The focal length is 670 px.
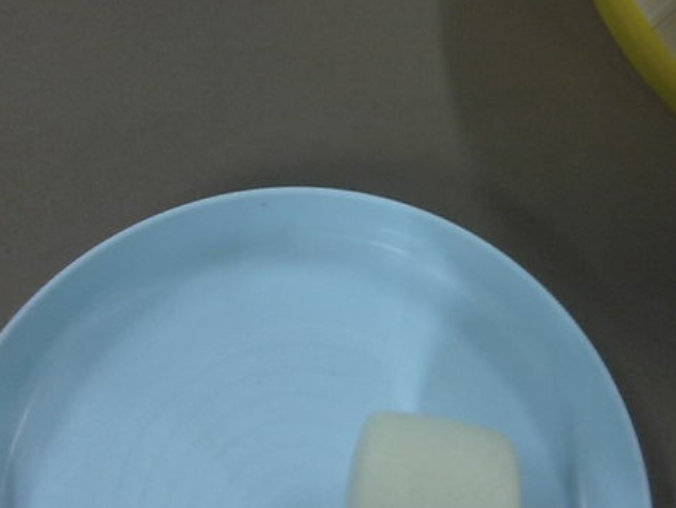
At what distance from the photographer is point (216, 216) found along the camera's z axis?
7.17 inches

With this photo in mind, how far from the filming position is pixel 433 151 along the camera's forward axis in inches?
7.88

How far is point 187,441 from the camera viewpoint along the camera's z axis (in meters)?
0.19

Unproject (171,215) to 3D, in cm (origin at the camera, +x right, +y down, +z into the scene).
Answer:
(-4.3, -1.0, 17.8)

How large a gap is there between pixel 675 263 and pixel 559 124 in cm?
5.4

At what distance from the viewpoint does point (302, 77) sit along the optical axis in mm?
202

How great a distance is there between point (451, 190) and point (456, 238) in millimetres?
26

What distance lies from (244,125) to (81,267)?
61 millimetres

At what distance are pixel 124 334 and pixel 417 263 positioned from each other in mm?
85

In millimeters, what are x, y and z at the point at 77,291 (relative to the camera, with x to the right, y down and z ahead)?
(-69, 10, 181)

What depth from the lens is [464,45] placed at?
0.20 m

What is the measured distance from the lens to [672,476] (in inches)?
7.63

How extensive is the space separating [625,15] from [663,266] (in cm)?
7.4

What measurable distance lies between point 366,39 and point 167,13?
0.06 m

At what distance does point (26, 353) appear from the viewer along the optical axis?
18.2 centimetres

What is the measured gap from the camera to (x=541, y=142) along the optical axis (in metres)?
0.20

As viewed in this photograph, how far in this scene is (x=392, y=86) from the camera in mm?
201

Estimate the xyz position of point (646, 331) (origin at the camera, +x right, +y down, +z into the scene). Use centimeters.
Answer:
(9.2, 2.3, 19.6)
